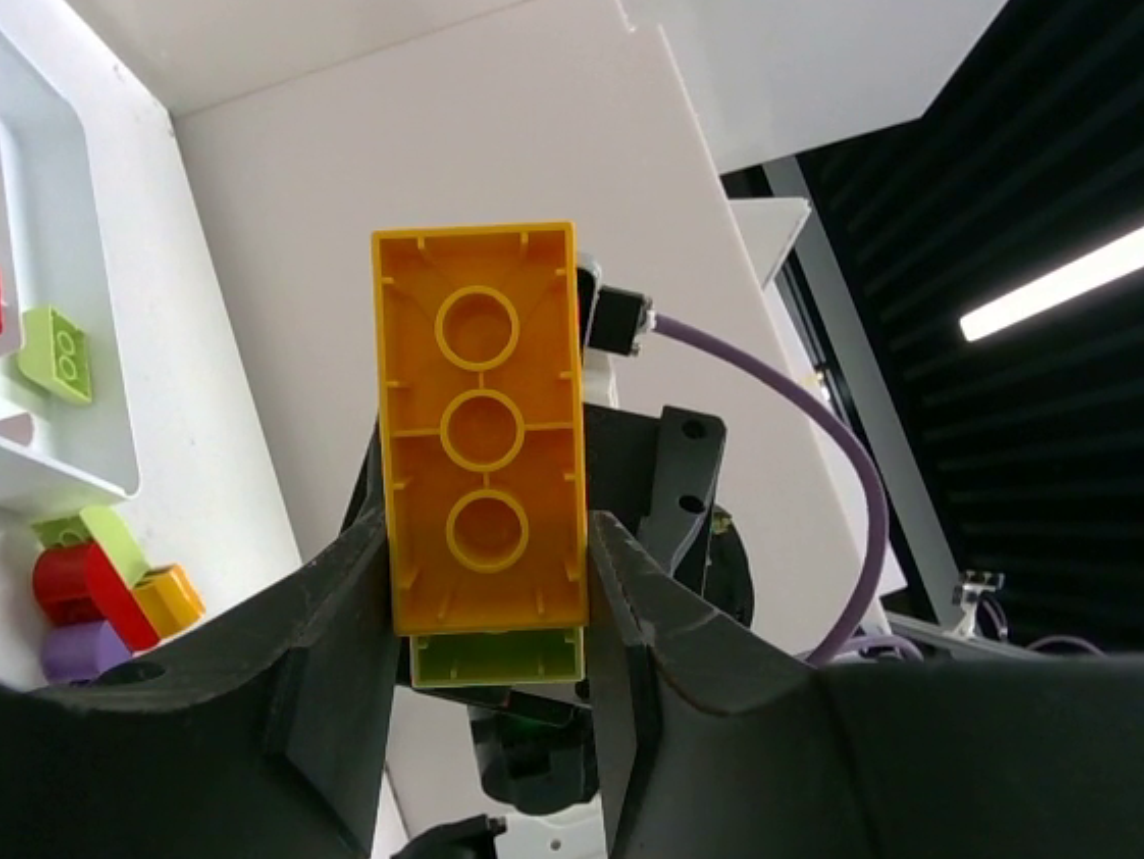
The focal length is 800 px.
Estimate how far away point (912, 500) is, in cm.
324.4
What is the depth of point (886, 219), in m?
3.24
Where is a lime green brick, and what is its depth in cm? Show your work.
Pixel: (54, 356)
Edge pixels: (17, 360), (88, 353)
Size in pixels = √((88 − 17)² + (360 − 353)²) = 71 px
Actual size ≈ 3.8 cm
Distance from the camera = focal length × actual size / size in pixels = 800 × 3.8 / 71 = 42.8 cm
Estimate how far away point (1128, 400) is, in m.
2.53
